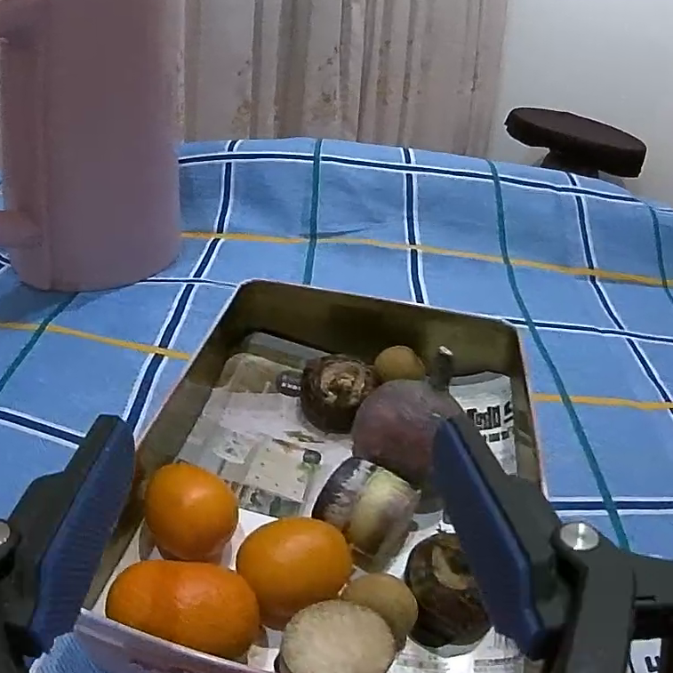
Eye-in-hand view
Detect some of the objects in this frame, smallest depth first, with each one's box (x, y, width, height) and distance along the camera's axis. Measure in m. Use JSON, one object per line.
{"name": "orange fruit", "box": [106, 560, 154, 99], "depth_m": 0.137}
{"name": "small brown potato", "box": [341, 573, 78, 71], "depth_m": 0.157}
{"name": "orange fruit", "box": [236, 517, 117, 112], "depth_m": 0.160}
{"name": "orange fruit", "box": [144, 463, 94, 98], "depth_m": 0.176}
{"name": "purple round vegetable", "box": [352, 349, 110, 141], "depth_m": 0.206}
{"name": "small brown potato", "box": [373, 345, 53, 37], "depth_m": 0.269}
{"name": "black stool", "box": [506, 108, 141, 71], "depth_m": 1.838}

